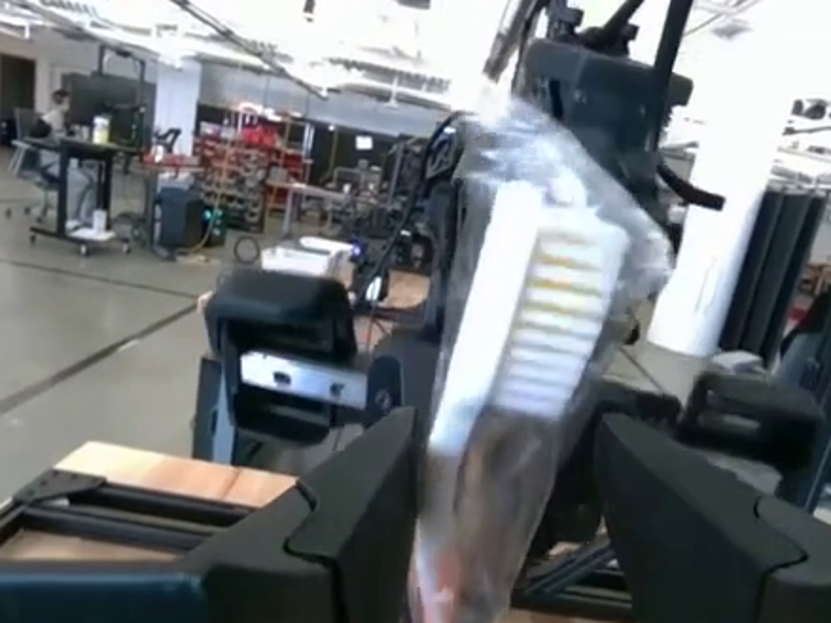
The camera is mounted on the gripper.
Relative to the gripper's fingertips, the toothbrush is positioned zero centimetres to the right, four centimetres up and one centimetre back.
